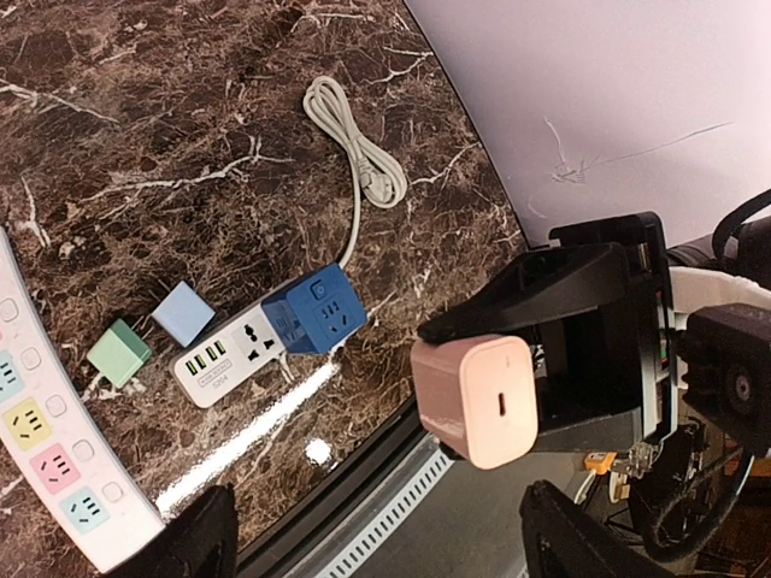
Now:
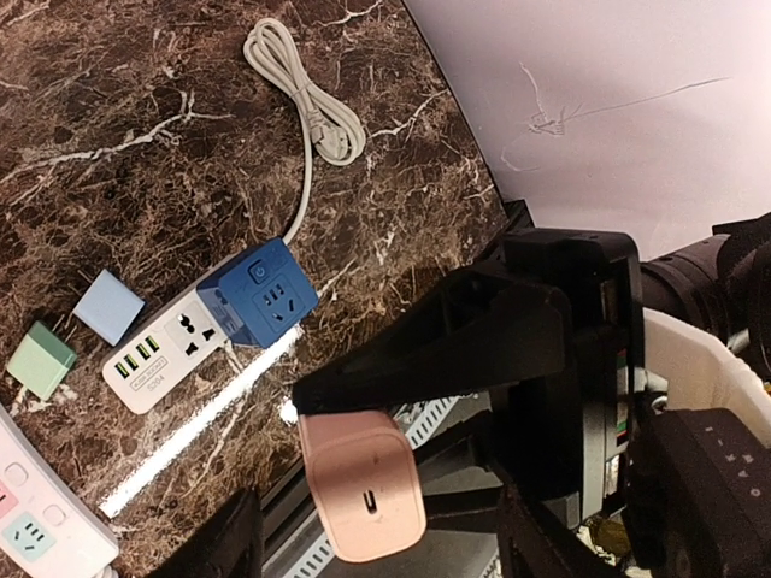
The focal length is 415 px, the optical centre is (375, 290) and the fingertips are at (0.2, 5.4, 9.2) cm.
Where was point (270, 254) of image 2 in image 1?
[329, 276]
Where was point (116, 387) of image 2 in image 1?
[185, 381]
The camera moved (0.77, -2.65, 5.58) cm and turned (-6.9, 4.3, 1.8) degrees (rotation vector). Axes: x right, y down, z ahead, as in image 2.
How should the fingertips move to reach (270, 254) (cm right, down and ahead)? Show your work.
Match in image 1: (329, 276)
Lens distortion: small
Without the rotation = (329, 276) rotated by (6.9, -4.3, -1.8) degrees = (295, 227)
Disparity in y = 227 - 254 = -27 px
Pixels from centre = 227 - 290 = -63 px
Depth = (focal length * move down - pixels from centre * move ahead) / disparity = (415 * (-2.65) - (-63) * 5.58) / (-27) = (-1099.75 - (-351.54)) / (-27) = -748.21 / (-27) = 27.7 cm
Right of the camera: about -7.2 cm
Down from the camera: about -2.5 cm
From the fingertips = (right, down, depth) - fingertips = (-7.2, -2.5, 27.7) - (0.2, 5.4, 9.2) = (-7.4, -7.9, 18.5) cm
Between the fingers? no
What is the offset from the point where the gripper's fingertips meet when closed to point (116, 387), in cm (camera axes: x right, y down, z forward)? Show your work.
Match in image 1: (185, 381)
Lens distortion: too large to triangulate
Estimated depth: about 25.6 cm
Right of the camera: about -18.9 cm
Down from the camera: about 7.0 cm
From the fingertips = (right, down, depth) - fingertips = (-18.9, 7.0, 25.6) - (0.2, 5.4, 9.2) = (-19.1, 1.6, 16.4) cm
Between the fingers? no
